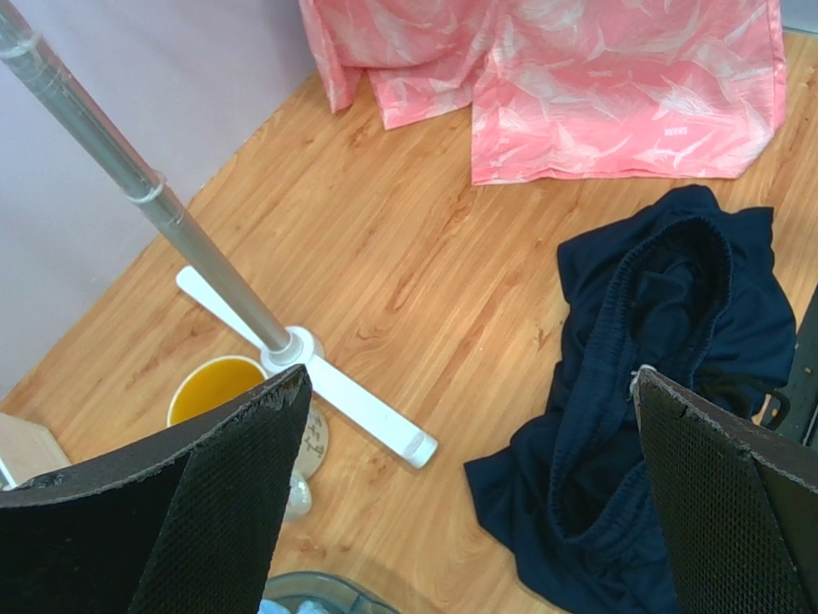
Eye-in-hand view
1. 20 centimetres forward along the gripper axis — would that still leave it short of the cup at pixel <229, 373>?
No.
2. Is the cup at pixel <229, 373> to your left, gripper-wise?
Yes.
